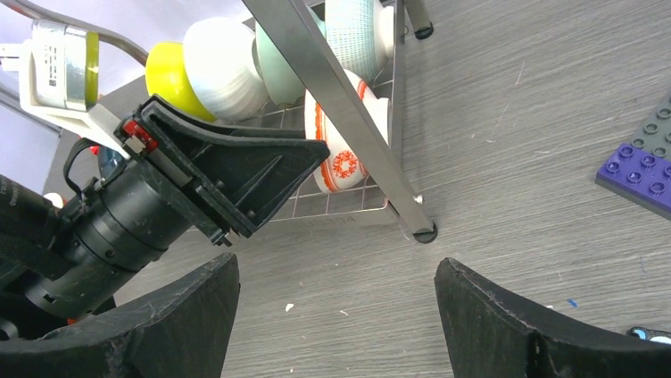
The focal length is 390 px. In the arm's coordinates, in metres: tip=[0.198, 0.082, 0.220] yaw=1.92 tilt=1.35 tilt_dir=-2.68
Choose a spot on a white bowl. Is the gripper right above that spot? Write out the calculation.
White bowl: at (219, 39)
Spot straight below the gripper: (454, 339)
Error right in the picture ≈ -0.180 m
Error up in the picture ≈ 0.302 m
Picture right, in the arm's axes = (cos(yaw), sin(yaw)) = (cos(1.92), sin(1.92)) = (-0.342, 0.940)
Picture up, in the arm's axes = (-sin(yaw), cos(yaw)) = (-0.940, -0.342)
Move = error right · picture right + error up · picture up = -0.180 · (-0.342, 0.940) + 0.302 · (-0.940, -0.342) = (-0.222, -0.272) m
New position = tip + move = (0.198, 0.082) + (-0.222, -0.272) = (-0.024, -0.190) m
Distance to move = √((-0.222)² + (-0.272)²) = 0.351 m
Lined up (within 0.02 m)? 0.351 ≥ 0.02, so no
